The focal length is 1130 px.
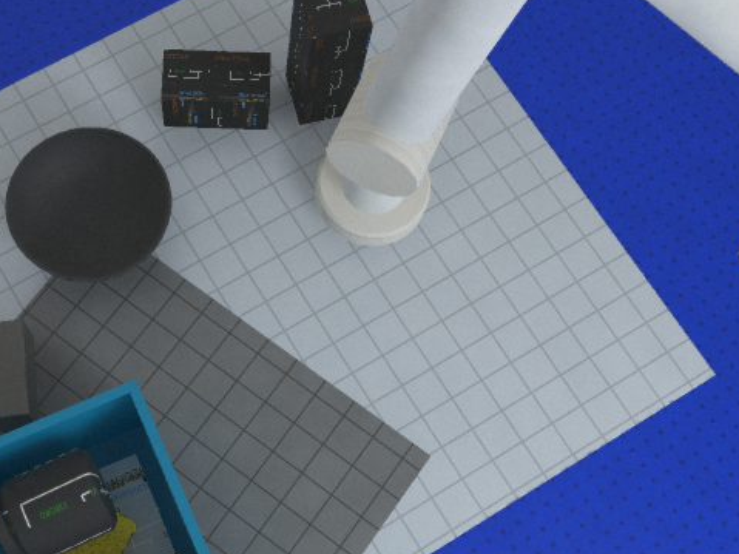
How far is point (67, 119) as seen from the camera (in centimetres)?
134.8

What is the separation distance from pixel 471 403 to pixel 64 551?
487mm

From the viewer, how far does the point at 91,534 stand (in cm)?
106.6

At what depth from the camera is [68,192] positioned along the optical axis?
131.2 cm

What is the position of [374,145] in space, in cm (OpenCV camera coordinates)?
(0.4, -13.0, 112.4)

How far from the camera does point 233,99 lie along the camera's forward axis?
4.278ft

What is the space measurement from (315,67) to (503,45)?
112.6 cm

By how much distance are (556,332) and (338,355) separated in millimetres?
256

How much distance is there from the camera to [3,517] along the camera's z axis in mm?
1043

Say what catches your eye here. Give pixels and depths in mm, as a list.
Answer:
- bowl (88,204): 1311 mm
- block (6,375): 1167 mm
- box (326,45): 1213 mm

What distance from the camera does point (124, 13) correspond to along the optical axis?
222.9cm

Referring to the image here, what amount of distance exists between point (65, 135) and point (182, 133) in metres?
0.148

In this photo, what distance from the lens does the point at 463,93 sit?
142.3cm

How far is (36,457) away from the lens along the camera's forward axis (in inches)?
45.37

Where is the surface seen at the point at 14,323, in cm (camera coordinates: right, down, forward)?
(-38.2, 4.9, 118.6)
